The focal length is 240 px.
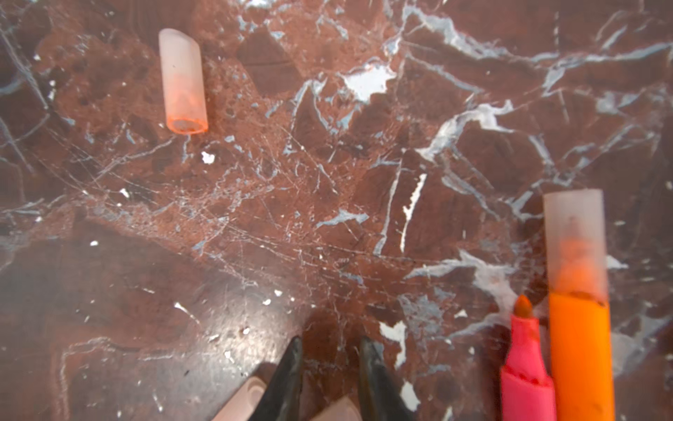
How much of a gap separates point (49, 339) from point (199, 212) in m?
0.089

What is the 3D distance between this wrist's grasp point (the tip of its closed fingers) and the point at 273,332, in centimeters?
2.3

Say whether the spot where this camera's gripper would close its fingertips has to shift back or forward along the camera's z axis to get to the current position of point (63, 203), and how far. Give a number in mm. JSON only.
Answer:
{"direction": "forward", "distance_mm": 17}

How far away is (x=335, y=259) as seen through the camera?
10.1 centimetres

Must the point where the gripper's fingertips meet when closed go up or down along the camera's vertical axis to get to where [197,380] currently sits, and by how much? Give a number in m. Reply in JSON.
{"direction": "down", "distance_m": 0.017}

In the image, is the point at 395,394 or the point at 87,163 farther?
the point at 87,163

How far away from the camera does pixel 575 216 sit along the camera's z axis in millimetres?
85

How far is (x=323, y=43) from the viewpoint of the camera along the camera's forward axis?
107mm

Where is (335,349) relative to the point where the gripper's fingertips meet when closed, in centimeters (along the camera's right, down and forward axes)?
(0.4, 0.3, 0.4)

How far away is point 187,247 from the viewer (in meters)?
0.106

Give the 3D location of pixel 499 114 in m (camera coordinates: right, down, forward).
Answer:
(0.072, -0.039, 0.099)

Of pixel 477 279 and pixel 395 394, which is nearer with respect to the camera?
pixel 395 394

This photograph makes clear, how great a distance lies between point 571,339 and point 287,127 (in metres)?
0.132

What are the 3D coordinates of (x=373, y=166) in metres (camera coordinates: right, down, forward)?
(0.019, -0.019, 0.102)

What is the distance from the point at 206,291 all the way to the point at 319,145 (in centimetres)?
7.8

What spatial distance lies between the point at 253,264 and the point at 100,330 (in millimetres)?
76

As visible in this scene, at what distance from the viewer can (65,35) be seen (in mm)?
117

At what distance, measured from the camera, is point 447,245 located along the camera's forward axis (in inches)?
3.84

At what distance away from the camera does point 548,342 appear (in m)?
0.093

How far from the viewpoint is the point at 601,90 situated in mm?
97

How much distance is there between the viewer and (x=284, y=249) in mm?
103

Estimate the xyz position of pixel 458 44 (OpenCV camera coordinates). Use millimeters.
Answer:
(57, -68, 102)

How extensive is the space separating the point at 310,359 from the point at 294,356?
2.4 centimetres

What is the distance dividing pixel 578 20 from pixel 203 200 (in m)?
0.175

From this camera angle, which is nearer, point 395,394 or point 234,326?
point 395,394
